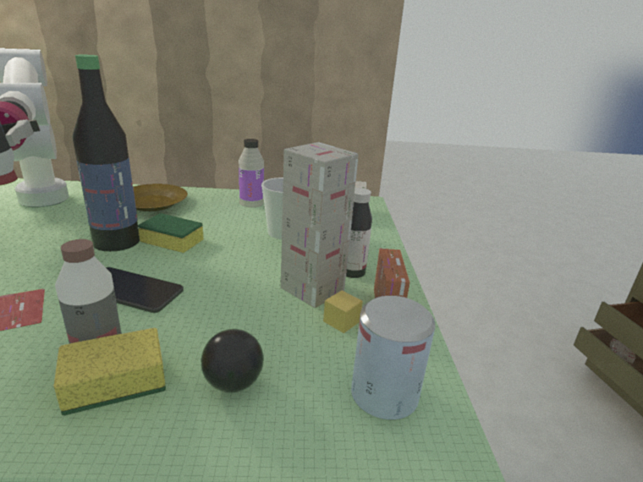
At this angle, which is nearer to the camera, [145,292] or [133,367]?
[133,367]

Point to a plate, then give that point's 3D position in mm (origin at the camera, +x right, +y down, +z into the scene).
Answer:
[157,196], at (-356, -97, 955)

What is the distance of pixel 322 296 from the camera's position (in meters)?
0.63

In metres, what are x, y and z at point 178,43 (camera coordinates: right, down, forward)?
(-0.324, -0.447, 0.992)

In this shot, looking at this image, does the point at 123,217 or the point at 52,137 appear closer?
the point at 123,217

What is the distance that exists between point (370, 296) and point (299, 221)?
16.7cm

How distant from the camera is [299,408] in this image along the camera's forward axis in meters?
0.46

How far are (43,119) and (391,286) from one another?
649 mm

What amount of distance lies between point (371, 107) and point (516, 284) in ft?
5.42

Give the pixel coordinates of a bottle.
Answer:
[251, 175]

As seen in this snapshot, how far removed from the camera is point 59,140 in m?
1.08

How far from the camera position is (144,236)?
75.9cm

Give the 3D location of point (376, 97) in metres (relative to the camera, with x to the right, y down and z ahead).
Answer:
(0.134, -0.345, 1.057)

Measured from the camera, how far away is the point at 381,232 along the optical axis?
2.852 ft

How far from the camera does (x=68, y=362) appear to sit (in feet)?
1.46

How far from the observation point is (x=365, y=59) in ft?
3.34

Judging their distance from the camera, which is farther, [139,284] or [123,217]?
[123,217]

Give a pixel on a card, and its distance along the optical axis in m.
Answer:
(19, 310), 0.576 m

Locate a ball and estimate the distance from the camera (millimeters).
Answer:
[232, 360], 440 millimeters

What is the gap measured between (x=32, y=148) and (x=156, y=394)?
2.050ft

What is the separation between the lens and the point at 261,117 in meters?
1.07
